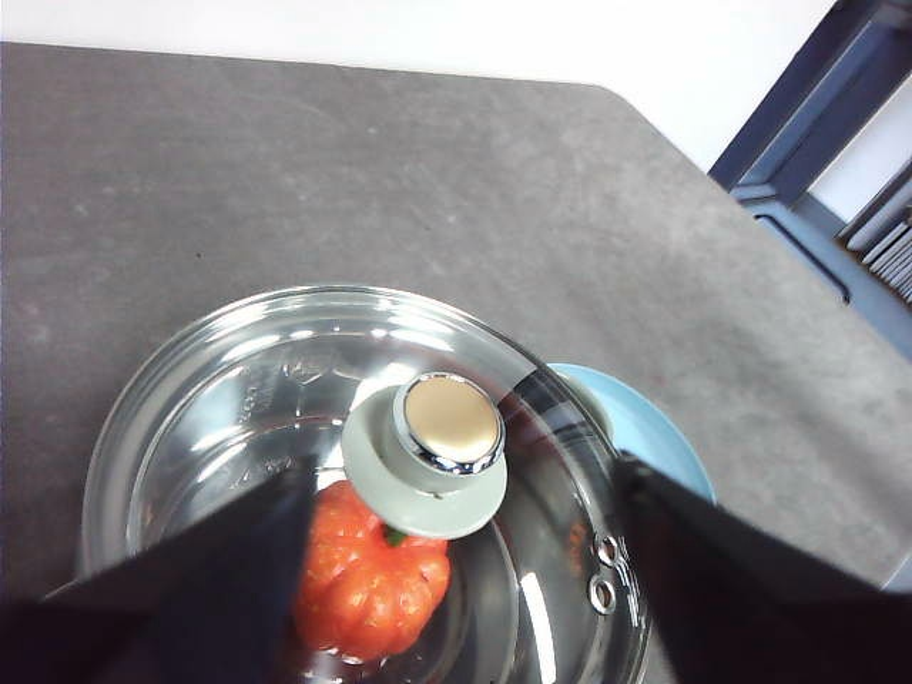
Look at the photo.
Measured from the fingertips, the pumpkin at pixel (374,573) is 0.176 meters away.
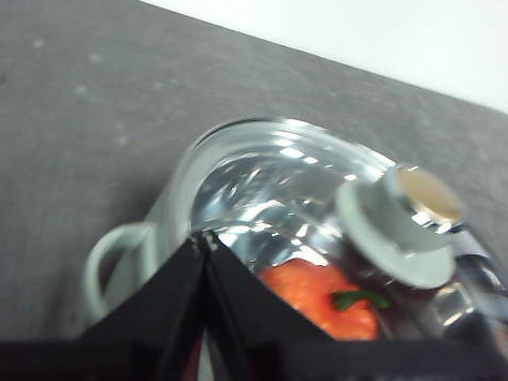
Measured from the fingertips, the lid at pixel (382,222) is 0.148 meters away.
